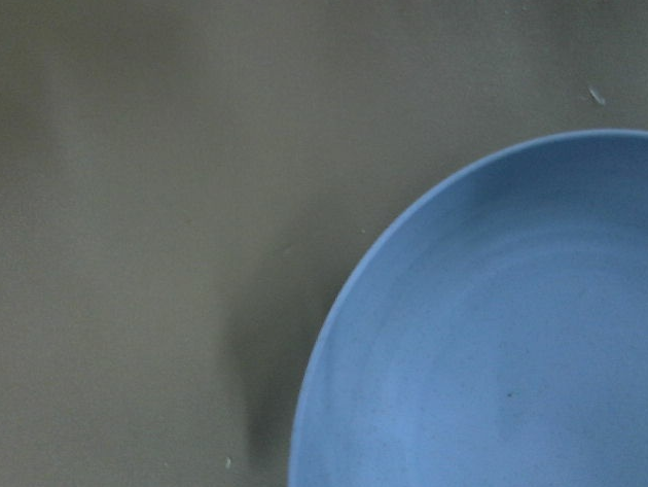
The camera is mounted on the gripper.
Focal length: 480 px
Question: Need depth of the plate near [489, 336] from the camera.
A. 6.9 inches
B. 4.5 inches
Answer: A

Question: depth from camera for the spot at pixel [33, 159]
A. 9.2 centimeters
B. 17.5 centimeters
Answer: B

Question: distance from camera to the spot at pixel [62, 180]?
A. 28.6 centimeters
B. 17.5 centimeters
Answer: B

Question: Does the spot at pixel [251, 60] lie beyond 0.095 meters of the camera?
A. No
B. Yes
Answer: B

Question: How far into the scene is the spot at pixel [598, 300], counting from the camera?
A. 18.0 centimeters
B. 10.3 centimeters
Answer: A

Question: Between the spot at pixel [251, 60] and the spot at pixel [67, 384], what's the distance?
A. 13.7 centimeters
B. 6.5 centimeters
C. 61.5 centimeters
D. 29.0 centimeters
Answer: A

